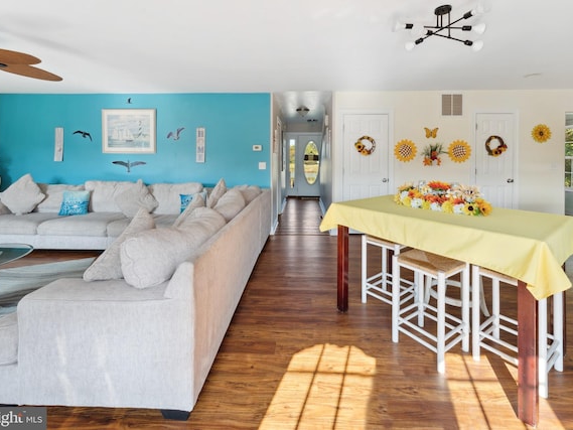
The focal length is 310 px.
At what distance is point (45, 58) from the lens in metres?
3.67

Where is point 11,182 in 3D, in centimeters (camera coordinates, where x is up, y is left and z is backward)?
(53, 456, -536)

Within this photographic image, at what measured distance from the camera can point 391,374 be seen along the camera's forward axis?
167cm

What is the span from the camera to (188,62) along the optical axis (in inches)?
146

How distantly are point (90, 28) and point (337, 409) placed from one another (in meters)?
3.57

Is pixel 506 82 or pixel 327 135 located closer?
pixel 506 82

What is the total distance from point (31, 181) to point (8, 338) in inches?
158

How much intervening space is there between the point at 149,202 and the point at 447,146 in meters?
4.70

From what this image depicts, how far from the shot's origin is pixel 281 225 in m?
6.10

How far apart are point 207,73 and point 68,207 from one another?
8.57ft

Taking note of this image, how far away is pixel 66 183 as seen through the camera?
5.35m

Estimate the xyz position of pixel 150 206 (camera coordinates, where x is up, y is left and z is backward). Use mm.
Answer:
(111, 1888, -4419)

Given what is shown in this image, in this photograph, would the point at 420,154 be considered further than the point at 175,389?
Yes

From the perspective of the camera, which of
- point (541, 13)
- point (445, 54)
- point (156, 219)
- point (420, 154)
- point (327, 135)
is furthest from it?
point (327, 135)

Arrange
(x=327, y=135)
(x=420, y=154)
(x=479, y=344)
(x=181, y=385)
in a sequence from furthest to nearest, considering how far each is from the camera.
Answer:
(x=327, y=135)
(x=420, y=154)
(x=479, y=344)
(x=181, y=385)

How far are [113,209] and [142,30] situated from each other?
8.47 feet

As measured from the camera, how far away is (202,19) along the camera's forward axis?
8.71ft

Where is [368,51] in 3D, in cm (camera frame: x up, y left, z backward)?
(175, -88, -330)

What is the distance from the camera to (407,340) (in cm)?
198

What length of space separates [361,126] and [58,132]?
4986mm

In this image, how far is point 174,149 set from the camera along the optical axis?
206 inches

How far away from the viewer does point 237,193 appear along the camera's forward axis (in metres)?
2.98
